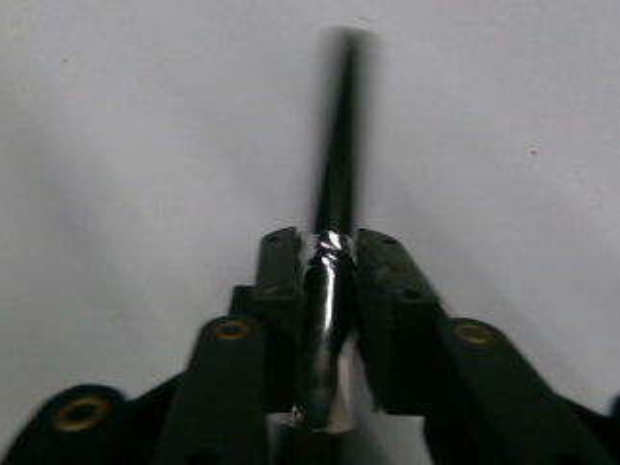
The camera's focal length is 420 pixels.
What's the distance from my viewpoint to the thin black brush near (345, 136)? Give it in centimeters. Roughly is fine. I'd estimate 12 centimeters.
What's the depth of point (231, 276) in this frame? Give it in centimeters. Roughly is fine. Looks like 11 centimeters.
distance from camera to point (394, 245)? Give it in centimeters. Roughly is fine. I'd say 9 centimeters.
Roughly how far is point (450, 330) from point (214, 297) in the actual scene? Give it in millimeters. Close to 63 millimeters.
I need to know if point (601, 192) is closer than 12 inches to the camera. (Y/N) Y
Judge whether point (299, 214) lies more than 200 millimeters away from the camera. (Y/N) N
